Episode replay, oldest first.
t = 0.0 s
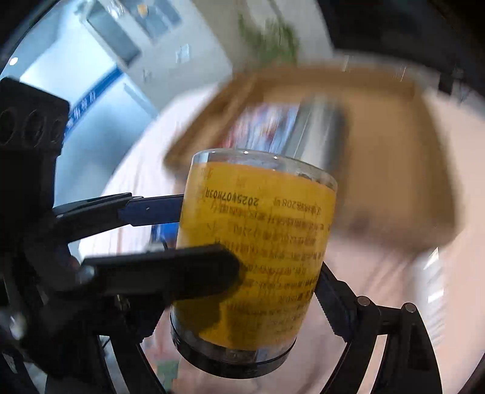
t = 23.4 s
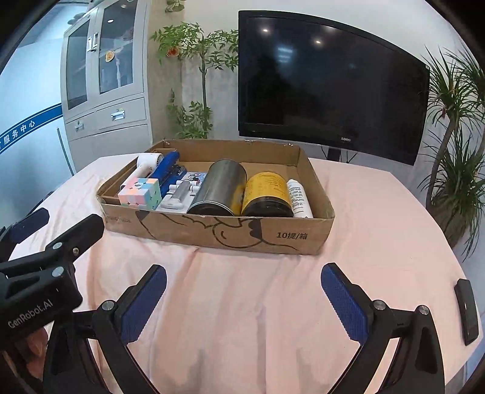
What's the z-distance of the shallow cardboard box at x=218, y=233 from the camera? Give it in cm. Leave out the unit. 26.0
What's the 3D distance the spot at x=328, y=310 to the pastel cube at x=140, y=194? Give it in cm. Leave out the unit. 33.5
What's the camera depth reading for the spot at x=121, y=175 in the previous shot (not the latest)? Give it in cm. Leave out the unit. 58.0
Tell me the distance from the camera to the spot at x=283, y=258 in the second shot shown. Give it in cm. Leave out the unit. 26.9
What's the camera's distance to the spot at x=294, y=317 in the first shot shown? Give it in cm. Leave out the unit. 7.8
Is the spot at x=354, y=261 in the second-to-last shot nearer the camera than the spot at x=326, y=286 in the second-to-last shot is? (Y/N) N.
